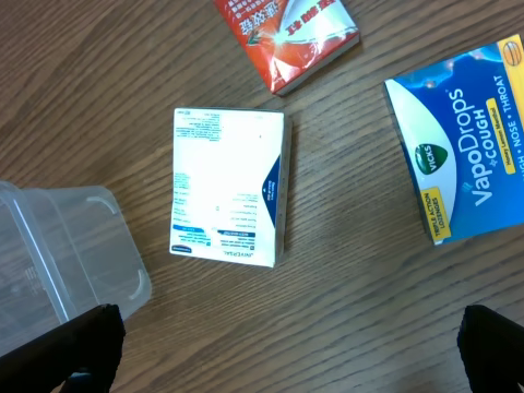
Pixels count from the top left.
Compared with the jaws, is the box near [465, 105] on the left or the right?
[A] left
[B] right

[B] right

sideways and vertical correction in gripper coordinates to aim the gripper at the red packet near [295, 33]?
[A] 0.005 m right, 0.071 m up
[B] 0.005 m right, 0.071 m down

[A] 0.005 m right, 0.071 m up

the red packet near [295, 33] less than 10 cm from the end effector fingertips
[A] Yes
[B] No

[B] No

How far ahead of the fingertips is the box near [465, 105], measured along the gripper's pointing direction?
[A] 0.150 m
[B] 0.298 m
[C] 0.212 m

[A] 0.150 m

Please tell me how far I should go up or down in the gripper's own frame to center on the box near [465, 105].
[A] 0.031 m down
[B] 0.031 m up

[B] 0.031 m up

